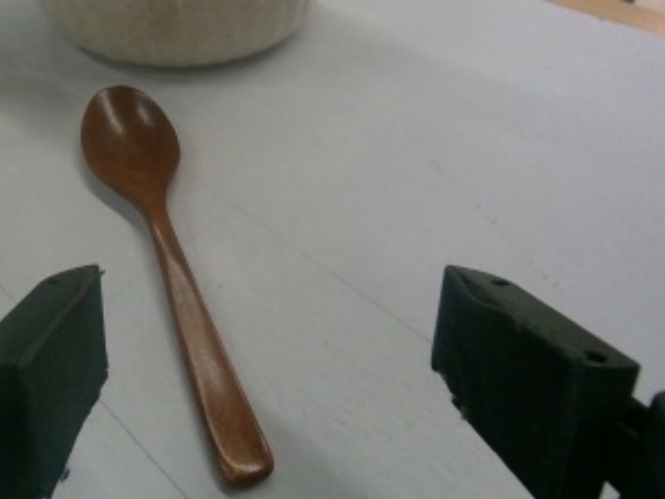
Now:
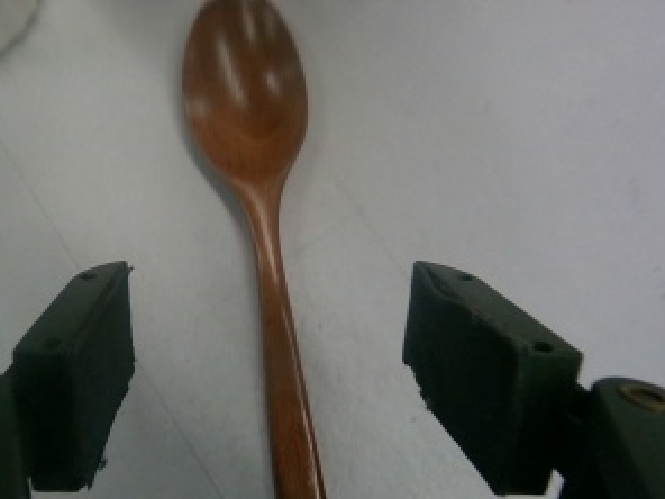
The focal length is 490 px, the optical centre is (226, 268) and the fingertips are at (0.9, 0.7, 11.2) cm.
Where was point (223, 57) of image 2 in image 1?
[108, 111]
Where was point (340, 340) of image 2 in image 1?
[242, 295]
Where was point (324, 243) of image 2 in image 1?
[212, 230]
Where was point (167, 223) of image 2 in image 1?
[77, 239]
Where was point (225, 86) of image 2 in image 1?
[112, 129]
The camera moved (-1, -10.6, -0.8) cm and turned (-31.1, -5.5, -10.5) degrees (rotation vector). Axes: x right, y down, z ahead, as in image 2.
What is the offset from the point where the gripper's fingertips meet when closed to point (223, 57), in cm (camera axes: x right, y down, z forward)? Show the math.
Match in image 1: (108, 111)
Lens distortion: small
With the camera's turn undone = (108, 111) rotated by (31.1, 5.5, 10.5) degrees = (191, -311)
Disparity in y = -311 - 57 = -368 px
Pixels from centre = -311 - 268 = -579 px
Depth = (focal length · move down - pixels from centre · move ahead) / disparity = (490 · (-10.6) - (-579) · (-0.8)) / (-368) = (-5194 - 463.2) / (-368) = -5657.2 / (-368) = 15.4 cm
Right of the camera = (x - centre x) · depth / focal length = (223 - 226) · 15.4 / 490 = -0.1 cm
Down from the camera = (y - centre y) · depth / focal length = (57 - 268) · 15.4 / 490 = -6.6 cm
From the fingertips = (right, down, depth) - fingertips = (-0.1, -6.6, 15.4) - (0.9, 0.7, 11.2) = (-1.0, -7.3, 4.2) cm
Would the fingertips close on that exact spot? no
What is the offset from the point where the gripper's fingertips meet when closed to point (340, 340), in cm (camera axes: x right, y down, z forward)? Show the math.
Match in image 1: (242, 295)
Lens distortion: small
With the camera's turn undone = (242, 295) rotated by (31.1, 5.5, 10.5) degrees = (317, 17)
Disparity in y = 17 - 340 = -323 px
Pixels from centre = 17 - 268 = -251 px
Depth = (focal length · move down - pixels from centre · move ahead) / disparity = (490 · (-10.6) - (-251) · (-0.8)) / (-323) = (-5194 - 200.8) / (-323) = -5394.8 / (-323) = 16.7 cm
Right of the camera = (x - centre x) · depth / focal length = (340 - 226) · 16.7 / 490 = 3.9 cm
Down from the camera = (y - centre y) · depth / focal length = (340 - 268) · 16.7 / 490 = 2.5 cm
From the fingertips = (right, down, depth) - fingertips = (3.9, 2.5, 16.7) - (0.9, 0.7, 11.2) = (3.0, 1.8, 5.5) cm
Would the fingertips close on that exact spot? no
